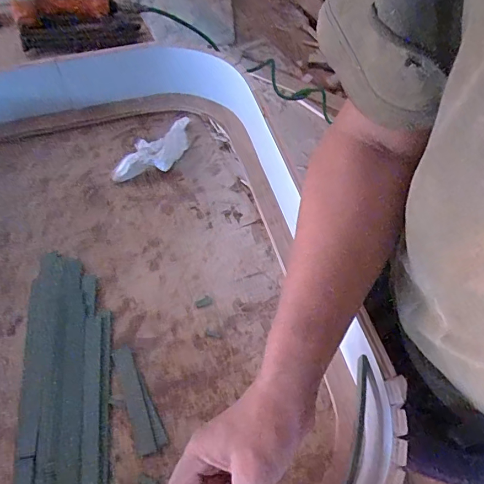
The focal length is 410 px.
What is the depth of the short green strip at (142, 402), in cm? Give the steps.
Endpoints: (120, 348), (155, 453)
Real size ≈ 12.7 cm
Size in pixels = sqrt((155 - 120)^2 + (453 - 348)^2) = 111 px
Distance from the camera = focal length * real size / size in pixels = 410 * 12.7 / 111 = 46.9 cm
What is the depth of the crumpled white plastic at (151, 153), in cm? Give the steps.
Endpoints: (111, 177), (188, 137)
Real size ≈ 13.3 cm
Size in pixels = sqrt((188 - 111)^2 + (177 - 137)^2) = 87 px
Distance from the camera = focal length * real size / size in pixels = 410 * 13.3 / 87 = 62.7 cm
